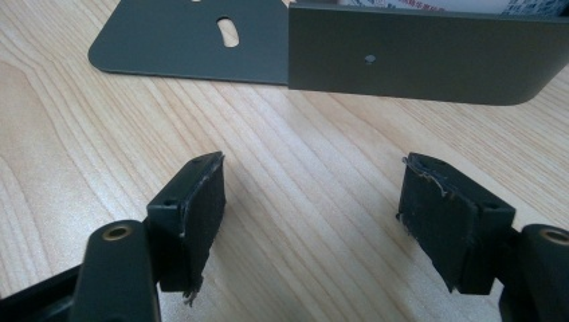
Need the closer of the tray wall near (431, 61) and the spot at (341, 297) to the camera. The spot at (341, 297).
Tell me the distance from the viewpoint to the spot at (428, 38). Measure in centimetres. Approximately 10.5 centimetres.
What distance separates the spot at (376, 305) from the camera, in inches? Approximately 3.6 inches.
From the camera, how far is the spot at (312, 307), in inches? Approximately 3.6 inches.
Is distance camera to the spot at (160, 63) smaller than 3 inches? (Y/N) N.
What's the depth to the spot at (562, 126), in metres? Approximately 0.124 metres.
